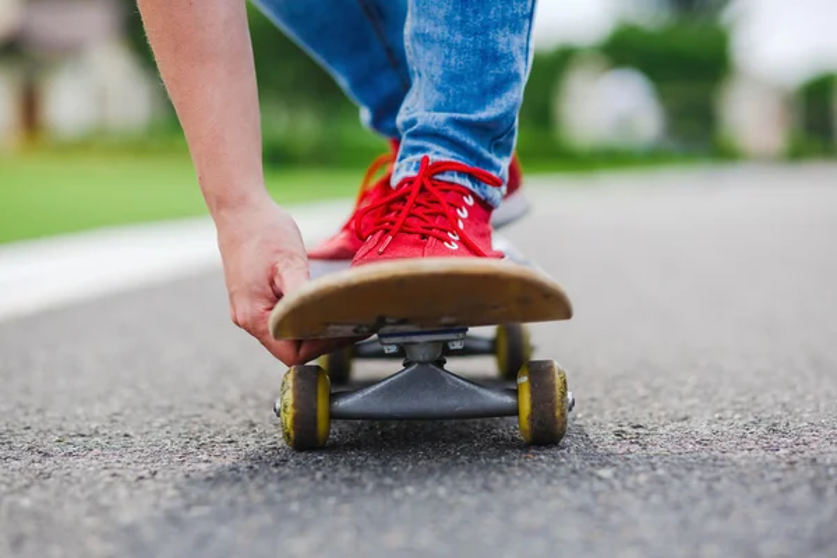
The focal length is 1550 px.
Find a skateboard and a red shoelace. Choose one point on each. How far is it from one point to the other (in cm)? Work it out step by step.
Skateboard: at (423, 343), depth ≈ 111.4 cm
Red shoelace: at (424, 207), depth ≈ 114.4 cm
Offset in the image plane ≈ 10.0 cm
Depth offset = 114.4 − 111.4 = 3.0 cm
Total distance = √(offset in the image plane² + depth offset²) = √(10.0² + 3.0²) = 10.4 cm
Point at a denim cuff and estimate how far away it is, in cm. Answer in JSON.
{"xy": [449, 177], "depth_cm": 116.5}
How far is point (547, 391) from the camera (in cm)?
109.0
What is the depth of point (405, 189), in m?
1.156
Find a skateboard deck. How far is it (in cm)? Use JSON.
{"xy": [420, 297], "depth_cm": 101.8}
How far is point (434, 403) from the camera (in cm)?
110.6
